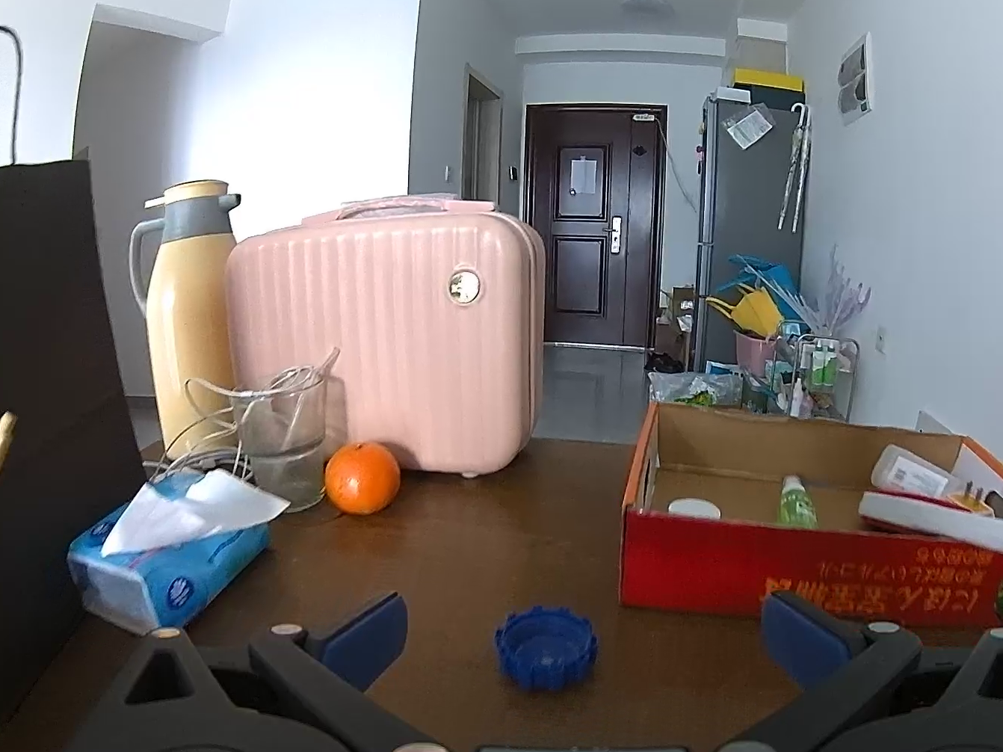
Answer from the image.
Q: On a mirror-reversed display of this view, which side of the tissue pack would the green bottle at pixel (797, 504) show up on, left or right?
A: left
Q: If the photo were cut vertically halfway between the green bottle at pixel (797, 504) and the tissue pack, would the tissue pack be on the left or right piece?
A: left
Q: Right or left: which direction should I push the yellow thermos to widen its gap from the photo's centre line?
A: left
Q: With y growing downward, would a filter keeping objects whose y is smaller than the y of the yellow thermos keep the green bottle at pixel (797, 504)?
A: no
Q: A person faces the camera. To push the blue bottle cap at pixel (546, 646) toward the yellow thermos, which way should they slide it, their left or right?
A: right
